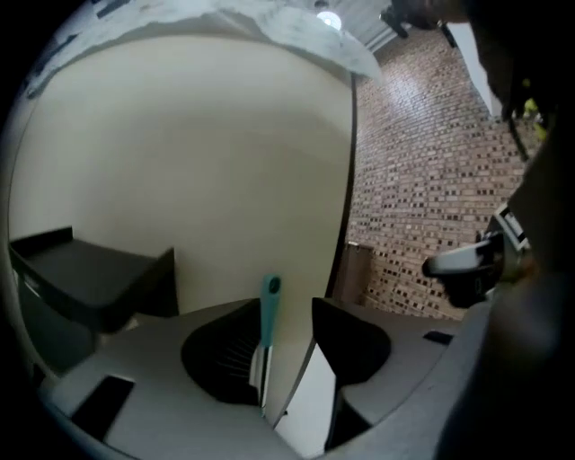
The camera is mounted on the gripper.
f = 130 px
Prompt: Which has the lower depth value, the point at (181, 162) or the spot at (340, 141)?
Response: The point at (181, 162).

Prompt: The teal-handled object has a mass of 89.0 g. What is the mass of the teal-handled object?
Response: 89.0 g

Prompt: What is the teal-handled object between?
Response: The gripper's two black fingertips

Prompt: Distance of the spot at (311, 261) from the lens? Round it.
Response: Roughly 20 centimeters.

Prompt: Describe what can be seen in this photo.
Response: A wide-angle view from a gripper shows its grey jaws with black tips around a teal-handled object. Behind it is a plain cream surface with a dark tray-like object on the left. On the right is an area with a small brick-like pattern, along with some dark and white equipment.

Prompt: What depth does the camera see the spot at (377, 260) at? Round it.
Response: Roughly 154 centimeters.

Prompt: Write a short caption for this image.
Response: A gripper with black fingertips closes in on a teal-handled utensil over a cream surface.

